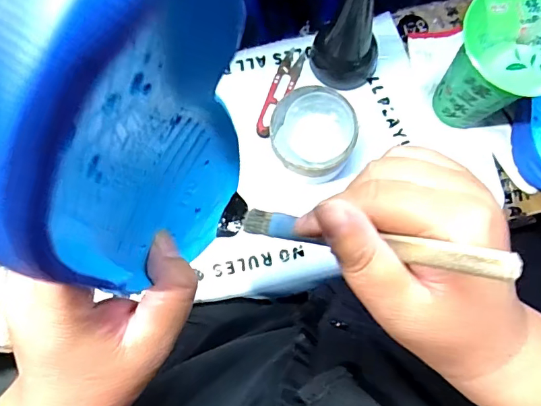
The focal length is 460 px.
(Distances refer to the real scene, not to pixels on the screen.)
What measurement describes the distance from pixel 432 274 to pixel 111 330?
142 mm

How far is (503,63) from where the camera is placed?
35.1cm

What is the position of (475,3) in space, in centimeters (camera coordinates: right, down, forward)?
(16.2, -15.8, 35.9)

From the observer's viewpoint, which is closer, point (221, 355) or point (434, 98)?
point (221, 355)

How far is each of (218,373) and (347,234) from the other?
0.545 feet

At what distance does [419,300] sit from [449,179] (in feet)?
0.175

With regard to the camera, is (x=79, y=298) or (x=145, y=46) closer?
(x=145, y=46)

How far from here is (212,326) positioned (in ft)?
1.379

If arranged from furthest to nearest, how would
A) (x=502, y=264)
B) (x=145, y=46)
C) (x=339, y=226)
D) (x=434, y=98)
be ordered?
1. (x=434, y=98)
2. (x=339, y=226)
3. (x=502, y=264)
4. (x=145, y=46)

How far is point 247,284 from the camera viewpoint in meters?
0.451

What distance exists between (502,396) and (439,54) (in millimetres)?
374

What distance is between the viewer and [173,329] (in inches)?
8.51

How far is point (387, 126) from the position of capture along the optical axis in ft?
1.579

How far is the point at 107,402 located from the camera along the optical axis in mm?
211

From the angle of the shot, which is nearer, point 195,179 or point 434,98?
point 195,179

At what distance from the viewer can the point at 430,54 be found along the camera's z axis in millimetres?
485

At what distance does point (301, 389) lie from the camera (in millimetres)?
254

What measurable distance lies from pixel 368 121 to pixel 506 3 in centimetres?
16.4

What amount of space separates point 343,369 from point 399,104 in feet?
1.029

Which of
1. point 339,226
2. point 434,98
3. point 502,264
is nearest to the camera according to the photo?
point 502,264

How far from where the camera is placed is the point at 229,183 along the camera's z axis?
0.271m

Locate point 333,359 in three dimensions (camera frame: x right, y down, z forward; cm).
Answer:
(3.9, 9.7, 28.4)

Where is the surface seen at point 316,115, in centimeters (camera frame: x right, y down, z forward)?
(4.6, -8.7, 45.7)
